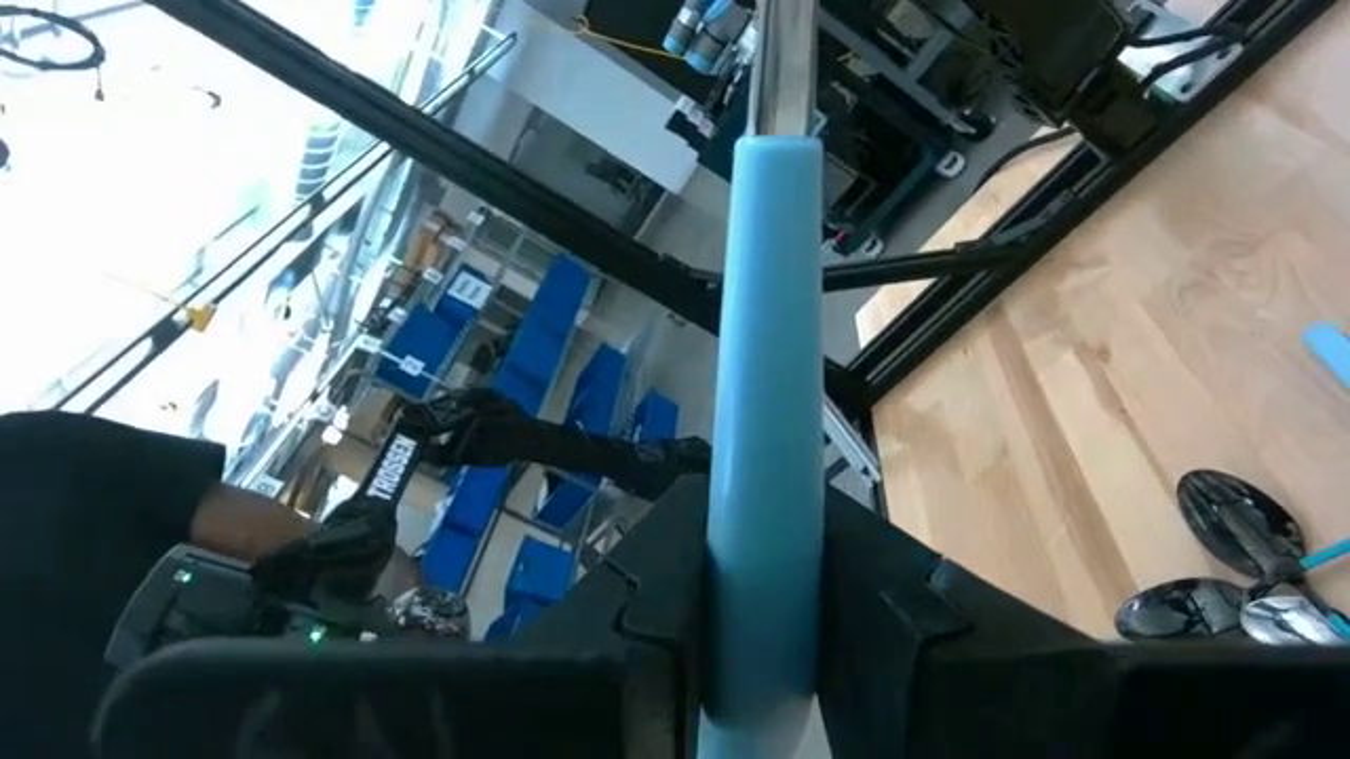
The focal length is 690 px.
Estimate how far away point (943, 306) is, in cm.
71.3
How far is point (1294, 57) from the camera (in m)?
0.50
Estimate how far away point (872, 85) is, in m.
2.62
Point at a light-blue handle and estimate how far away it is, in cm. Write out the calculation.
Pixel: (766, 509)
Endpoints: (712, 446), (822, 450)
Size in pixels = sqrt((822 - 712)^2 + (450 - 446)^2) = 110 px
Actual size ≈ 1.3 cm
Distance = focal length * actual size / size in pixels = 690 * 1.3 / 110 = 8.2 cm
